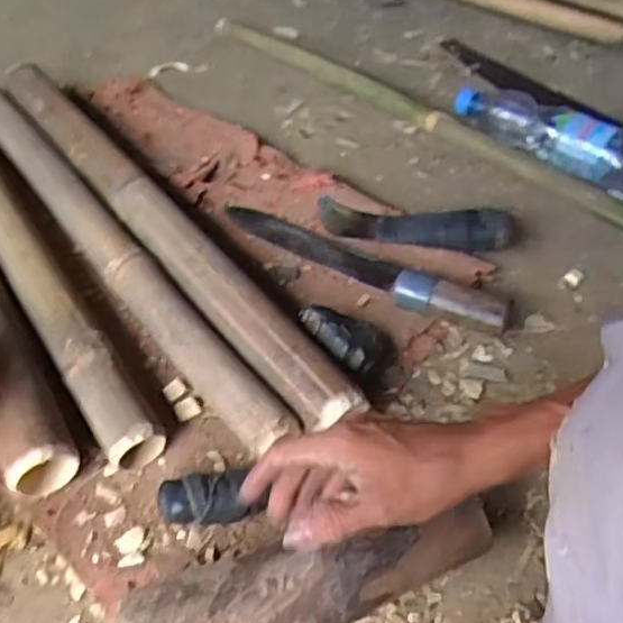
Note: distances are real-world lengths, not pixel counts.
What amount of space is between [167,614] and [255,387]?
0.178 meters

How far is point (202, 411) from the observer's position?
0.602 meters

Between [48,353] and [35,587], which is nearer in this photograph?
[35,587]

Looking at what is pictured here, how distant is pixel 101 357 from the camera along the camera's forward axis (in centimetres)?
58.4

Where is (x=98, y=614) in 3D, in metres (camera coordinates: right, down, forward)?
(-0.152, 0.215, 0.507)

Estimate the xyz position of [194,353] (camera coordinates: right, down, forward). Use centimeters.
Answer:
(-9.8, 3.4, 58.9)

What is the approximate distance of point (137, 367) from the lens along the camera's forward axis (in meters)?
0.622

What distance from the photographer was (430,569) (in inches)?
19.56

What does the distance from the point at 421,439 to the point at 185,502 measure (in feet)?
0.693

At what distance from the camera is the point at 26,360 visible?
582 millimetres

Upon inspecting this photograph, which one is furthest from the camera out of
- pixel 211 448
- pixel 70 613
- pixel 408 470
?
pixel 211 448

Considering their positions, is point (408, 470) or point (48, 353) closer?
point (408, 470)

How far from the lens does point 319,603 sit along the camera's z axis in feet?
1.538

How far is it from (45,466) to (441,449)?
306mm

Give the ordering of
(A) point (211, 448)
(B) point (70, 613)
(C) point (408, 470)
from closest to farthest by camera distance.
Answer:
(C) point (408, 470)
(B) point (70, 613)
(A) point (211, 448)

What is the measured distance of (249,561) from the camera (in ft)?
1.588

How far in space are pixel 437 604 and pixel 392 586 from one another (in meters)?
0.059

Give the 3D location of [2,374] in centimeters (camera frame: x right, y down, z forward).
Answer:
(-25.3, 5.1, 57.1)

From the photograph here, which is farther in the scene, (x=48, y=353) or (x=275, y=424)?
(x=48, y=353)

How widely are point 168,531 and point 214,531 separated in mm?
35

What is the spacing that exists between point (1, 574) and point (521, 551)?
39.0 centimetres

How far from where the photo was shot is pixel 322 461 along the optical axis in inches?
16.18

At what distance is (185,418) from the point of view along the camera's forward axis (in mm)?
602
